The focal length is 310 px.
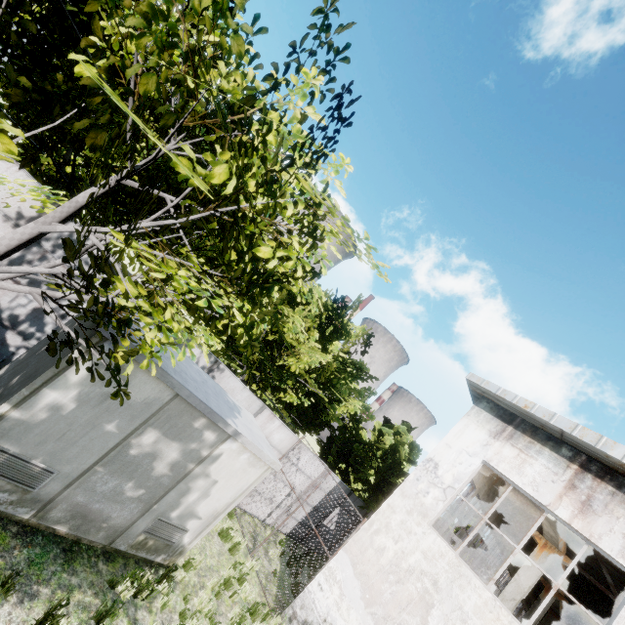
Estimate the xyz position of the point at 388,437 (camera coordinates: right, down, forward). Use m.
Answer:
(4.87, 8.07, 20.09)

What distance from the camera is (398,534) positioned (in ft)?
31.1

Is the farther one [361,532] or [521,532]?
[521,532]

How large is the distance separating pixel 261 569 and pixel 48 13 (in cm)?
1501

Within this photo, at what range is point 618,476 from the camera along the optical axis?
26.9 ft

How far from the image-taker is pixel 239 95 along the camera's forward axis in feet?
10.2

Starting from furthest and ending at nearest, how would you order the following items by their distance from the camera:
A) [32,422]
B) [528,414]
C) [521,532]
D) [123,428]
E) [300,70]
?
[521,532] > [528,414] > [123,428] > [32,422] > [300,70]

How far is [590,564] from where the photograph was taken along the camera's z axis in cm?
1461

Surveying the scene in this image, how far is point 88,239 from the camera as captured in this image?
764cm

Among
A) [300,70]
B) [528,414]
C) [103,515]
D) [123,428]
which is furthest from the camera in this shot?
[528,414]

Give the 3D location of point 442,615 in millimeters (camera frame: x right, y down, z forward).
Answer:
(3282, 7634, 7867)

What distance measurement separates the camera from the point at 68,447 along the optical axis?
542 centimetres

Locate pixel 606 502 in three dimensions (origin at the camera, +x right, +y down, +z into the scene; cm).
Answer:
(749, 483, 795)

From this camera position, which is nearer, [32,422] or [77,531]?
[32,422]

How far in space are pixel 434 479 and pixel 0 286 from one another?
1147 cm

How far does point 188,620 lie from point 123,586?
196cm

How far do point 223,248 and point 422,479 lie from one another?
10.3 meters

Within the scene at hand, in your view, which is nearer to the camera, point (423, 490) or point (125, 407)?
point (125, 407)

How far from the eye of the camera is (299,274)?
3.29 meters

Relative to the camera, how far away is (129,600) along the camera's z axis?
6105 mm

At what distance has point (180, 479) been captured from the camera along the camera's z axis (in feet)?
22.3

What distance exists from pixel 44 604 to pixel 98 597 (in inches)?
40.1

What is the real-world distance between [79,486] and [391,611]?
8.40m
